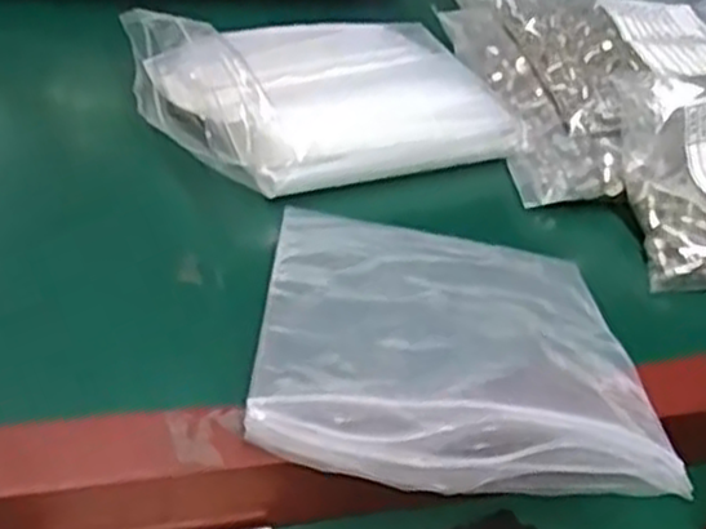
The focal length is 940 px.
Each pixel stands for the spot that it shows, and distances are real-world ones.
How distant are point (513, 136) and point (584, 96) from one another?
0.045m

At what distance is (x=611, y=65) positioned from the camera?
1.789 feet

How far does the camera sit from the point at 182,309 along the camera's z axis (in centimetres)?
81.7

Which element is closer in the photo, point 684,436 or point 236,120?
point 684,436

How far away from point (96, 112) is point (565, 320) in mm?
391

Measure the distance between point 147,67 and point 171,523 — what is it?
0.266 meters

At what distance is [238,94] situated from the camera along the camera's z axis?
18.41 inches

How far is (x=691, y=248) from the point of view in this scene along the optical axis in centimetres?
47.8

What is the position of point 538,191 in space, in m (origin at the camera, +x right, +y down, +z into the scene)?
(0.102, -0.040, 0.514)

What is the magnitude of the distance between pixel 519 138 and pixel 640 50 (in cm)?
9.9

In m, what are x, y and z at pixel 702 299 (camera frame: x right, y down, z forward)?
(0.182, 0.018, 0.488)

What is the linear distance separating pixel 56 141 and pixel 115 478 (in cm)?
43.2

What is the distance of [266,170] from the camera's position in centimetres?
46.6

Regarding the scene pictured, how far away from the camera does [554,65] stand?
21.40 inches

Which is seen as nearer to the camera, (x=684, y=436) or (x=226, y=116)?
(x=684, y=436)

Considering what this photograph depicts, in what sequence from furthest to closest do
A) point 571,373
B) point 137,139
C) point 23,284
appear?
point 23,284, point 137,139, point 571,373

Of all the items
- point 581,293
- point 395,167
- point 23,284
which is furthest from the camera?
point 23,284

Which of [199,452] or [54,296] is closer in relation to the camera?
[199,452]

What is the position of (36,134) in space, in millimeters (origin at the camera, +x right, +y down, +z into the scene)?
(-222, -91, 663)

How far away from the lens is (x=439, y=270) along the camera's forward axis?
0.427 meters

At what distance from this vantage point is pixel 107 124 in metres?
0.668

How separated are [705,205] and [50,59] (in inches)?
16.20

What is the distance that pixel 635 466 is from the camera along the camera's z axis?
12.03 inches
